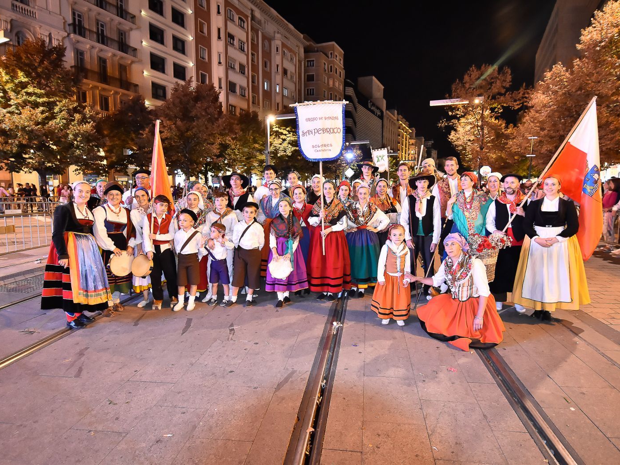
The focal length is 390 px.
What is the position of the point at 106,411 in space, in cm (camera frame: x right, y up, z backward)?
(-178, -157, -343)

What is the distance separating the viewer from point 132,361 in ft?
14.4

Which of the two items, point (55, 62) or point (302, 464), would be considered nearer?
point (302, 464)

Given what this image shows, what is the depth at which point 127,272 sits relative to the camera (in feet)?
19.1

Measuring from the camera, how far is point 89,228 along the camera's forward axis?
218 inches

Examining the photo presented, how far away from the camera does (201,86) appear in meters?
27.0

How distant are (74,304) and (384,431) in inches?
178

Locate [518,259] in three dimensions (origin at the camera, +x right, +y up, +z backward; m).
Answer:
(3.25, -0.42, -5.96)

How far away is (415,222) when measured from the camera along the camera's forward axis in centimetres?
650

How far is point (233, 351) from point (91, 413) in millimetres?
1560

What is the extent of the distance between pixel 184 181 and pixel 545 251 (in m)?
27.6

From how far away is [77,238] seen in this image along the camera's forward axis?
17.7 feet

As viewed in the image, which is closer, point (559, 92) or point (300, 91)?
point (559, 92)

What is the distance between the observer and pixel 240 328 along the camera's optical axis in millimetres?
5333

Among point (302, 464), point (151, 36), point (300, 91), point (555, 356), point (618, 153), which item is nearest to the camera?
point (302, 464)

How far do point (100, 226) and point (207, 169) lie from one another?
2625 centimetres

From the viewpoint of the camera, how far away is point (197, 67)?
39617 mm

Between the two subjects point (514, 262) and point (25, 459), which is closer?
point (25, 459)

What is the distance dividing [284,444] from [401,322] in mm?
2905

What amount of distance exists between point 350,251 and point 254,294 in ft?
6.29

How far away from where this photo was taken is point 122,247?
6.10 metres

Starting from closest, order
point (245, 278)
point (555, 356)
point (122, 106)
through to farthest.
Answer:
1. point (555, 356)
2. point (245, 278)
3. point (122, 106)

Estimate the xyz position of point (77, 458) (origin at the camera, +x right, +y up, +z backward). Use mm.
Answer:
(-1708, -1657, -2873)
